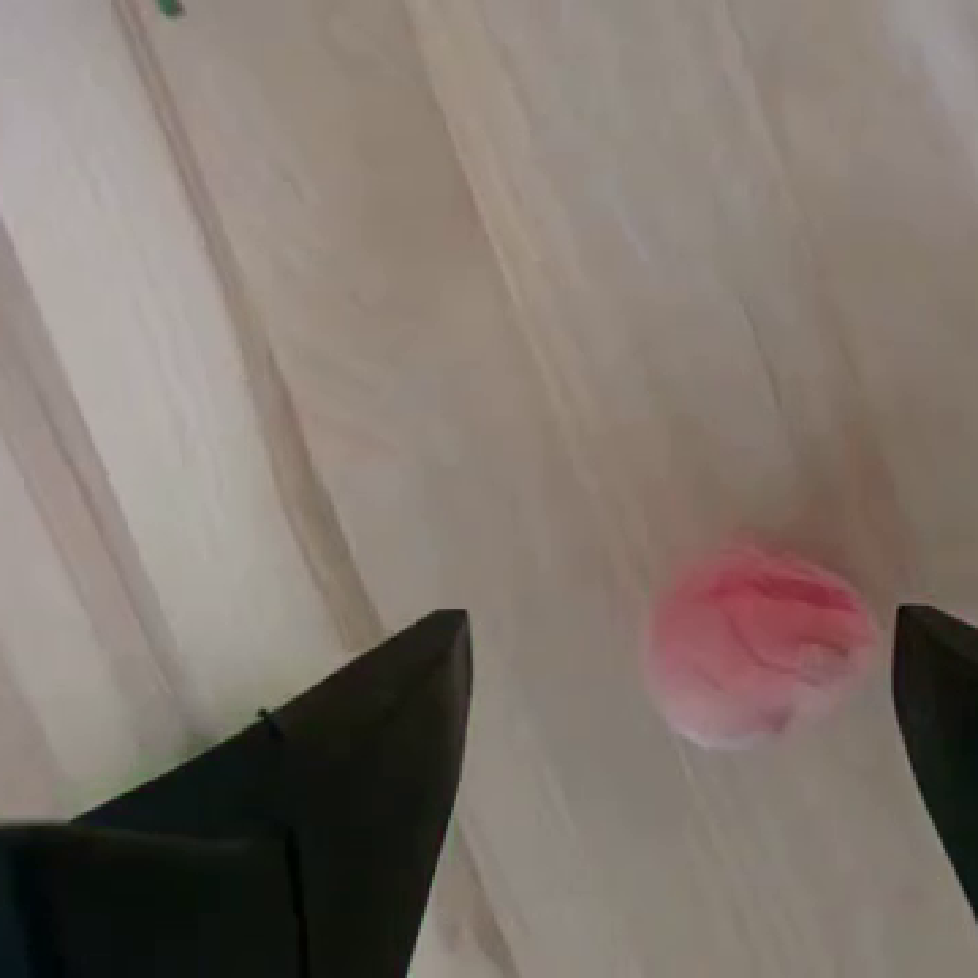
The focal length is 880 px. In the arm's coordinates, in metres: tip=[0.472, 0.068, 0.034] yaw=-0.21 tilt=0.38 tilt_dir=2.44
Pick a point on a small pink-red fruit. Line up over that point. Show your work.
Small pink-red fruit: pixel (762, 645)
Going straight down, the gripper lands at: (693, 618)
Offset right in the image ~ 0.010 m
Offset up in the image ~ -0.002 m
Image right, in the arm's axes = (cos(yaw), sin(yaw)) = (cos(-0.21), sin(-0.21)) = (0.978, -0.208)
Image up, in the arm's axes = (-sin(yaw), cos(yaw)) = (0.208, 0.978)
Move = offset right * image right + offset up * image up = 0.010 * (0.978, -0.208) + (-0.002) * (0.208, 0.978) = (0.009, -0.004) m
Goal = tip + move = (0.472, 0.068) + (0.009, -0.004) = (0.481, 0.064) m
Distance to move = sqrt(0.009**2 + (-0.004)**2) = 0.010 m
Lined up already (within 0.02 m)? 0.010 < 0.02, so yes
